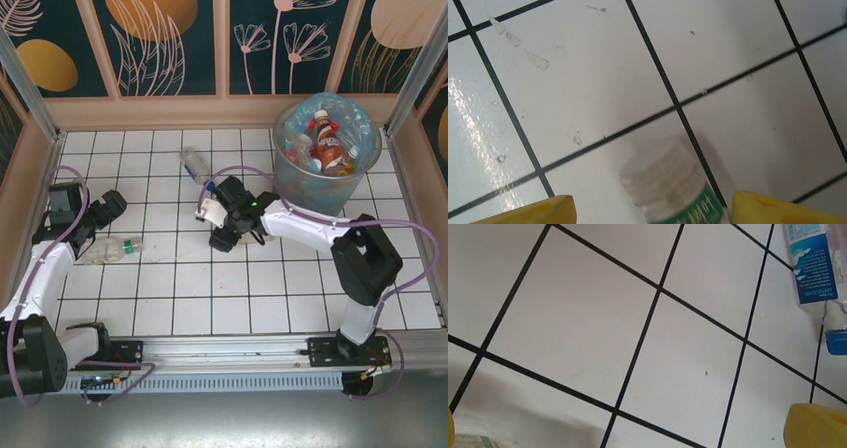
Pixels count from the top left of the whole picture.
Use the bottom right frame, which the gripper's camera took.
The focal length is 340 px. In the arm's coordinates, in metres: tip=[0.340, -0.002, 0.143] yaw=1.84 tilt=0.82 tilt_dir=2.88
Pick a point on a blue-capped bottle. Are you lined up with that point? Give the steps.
Blue-capped bottle: pixel (825, 264)
Where the gripper would land if it went straight down: (514, 393)
Gap right in the picture ≈ 0.266 m
Gap up in the picture ≈ 0.110 m
Picture right, in the arm's axes = (cos(yaw), sin(yaw)) = (cos(1.84), sin(1.84)) = (-0.266, 0.964)
Picture up, in the arm's axes = (-sin(yaw), cos(yaw)) = (-0.964, -0.266)
Move = gap right * picture right + gap up * picture up = 0.266 * (-0.266, 0.964) + 0.110 * (-0.964, -0.266) = (-0.177, 0.227) m
Target = tip + move = (0.340, -0.002) + (-0.177, 0.227) = (0.163, 0.225) m
Distance to move = sqrt((-0.177)^2 + 0.227^2) = 0.288 m
Lined up (within 0.02 m)? 0.288 >= 0.02, so no
